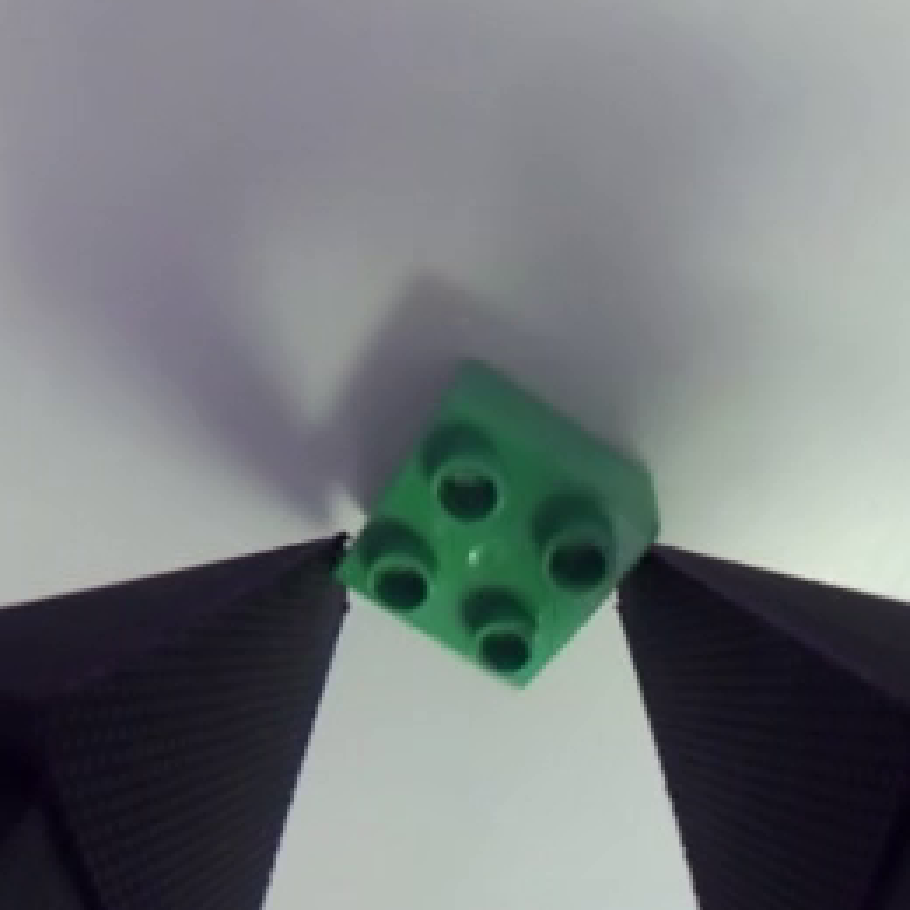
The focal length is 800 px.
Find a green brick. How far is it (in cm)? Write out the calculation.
Location: (512, 516)
Edge pixels: (402, 467), (607, 595)
Span in the image = sqrt((607 - 402)**2 + (595 - 467)**2) = 242 px
True span ~ 3.5 cm
Depth = focal length * true span / span in the image = 800 * 3.5 / 242 = 11.6 cm
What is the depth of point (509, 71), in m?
0.103
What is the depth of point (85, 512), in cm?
12.8
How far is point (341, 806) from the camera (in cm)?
13.9
